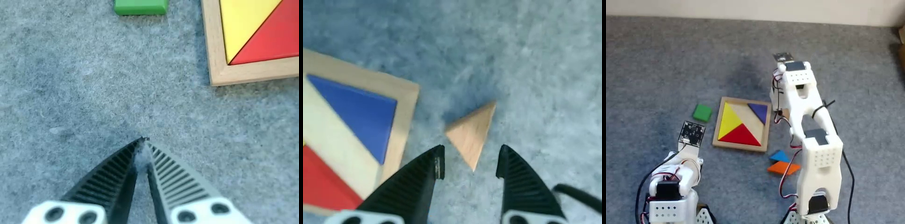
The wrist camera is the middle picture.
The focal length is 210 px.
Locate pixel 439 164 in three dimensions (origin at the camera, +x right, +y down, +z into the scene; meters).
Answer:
(-0.010, 0.029, 0.114)

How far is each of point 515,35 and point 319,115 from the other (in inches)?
4.78

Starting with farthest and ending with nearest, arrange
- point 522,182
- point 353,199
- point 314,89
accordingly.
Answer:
1. point 353,199
2. point 314,89
3. point 522,182

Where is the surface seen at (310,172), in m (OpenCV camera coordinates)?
(-0.097, 0.040, 0.139)

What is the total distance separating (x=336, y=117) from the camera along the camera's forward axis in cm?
12.8

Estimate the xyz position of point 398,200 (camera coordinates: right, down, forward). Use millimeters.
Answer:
(-23, 35, 83)

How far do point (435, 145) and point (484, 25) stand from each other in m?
0.078

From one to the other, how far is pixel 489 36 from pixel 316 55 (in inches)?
3.58

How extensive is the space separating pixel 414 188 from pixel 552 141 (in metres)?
0.090

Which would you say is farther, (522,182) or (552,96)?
(552,96)

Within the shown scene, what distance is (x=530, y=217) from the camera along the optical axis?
0.074 metres

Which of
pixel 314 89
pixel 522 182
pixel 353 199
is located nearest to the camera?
pixel 522 182

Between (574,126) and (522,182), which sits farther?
(574,126)

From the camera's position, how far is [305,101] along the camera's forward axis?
123 mm

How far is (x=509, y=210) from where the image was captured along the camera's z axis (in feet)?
0.256

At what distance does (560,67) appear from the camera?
11.2cm

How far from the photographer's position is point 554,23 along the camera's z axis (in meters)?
0.103

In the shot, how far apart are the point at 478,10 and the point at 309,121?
0.118 metres

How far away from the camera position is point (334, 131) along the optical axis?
13.2 centimetres

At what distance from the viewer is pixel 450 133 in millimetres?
122

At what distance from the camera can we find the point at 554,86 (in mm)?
117

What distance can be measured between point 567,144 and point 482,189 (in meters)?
0.065

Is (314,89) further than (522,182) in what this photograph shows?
Yes
